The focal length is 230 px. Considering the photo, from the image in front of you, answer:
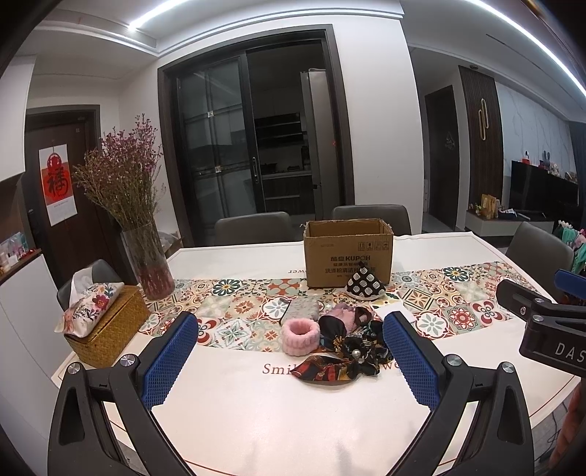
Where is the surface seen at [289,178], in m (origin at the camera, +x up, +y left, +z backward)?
(1.141, 0.021, -3.521)

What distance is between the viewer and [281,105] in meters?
3.133

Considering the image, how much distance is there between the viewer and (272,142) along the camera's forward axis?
3526 mm

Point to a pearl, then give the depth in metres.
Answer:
[356, 354], 0.366 metres

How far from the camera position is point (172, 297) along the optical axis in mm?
642

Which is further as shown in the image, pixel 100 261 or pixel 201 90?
pixel 201 90

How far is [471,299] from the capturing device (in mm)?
446

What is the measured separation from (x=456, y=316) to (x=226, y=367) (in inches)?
20.76

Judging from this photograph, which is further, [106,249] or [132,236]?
[106,249]

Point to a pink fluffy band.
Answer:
(295, 332)

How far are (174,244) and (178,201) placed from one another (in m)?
0.388

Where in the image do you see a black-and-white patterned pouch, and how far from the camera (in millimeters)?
(365, 283), 529 millimeters

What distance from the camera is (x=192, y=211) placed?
6.404 feet

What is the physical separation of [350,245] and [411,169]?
136.1cm

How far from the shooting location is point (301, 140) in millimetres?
3451

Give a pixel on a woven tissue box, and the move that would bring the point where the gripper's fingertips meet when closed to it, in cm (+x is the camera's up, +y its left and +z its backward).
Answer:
(110, 327), offset (-15.5, 43.6, -26.1)

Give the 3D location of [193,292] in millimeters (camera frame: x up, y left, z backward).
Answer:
(-137, 309, -662)

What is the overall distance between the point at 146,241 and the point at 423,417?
783 mm

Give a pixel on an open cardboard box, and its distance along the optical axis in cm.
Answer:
[348, 252], 55.3 cm

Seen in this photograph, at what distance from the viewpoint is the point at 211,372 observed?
37.9 cm

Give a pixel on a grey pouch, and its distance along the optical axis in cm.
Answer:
[301, 309], 51.8 cm

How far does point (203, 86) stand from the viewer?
1.461 meters

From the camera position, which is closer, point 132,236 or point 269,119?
point 132,236
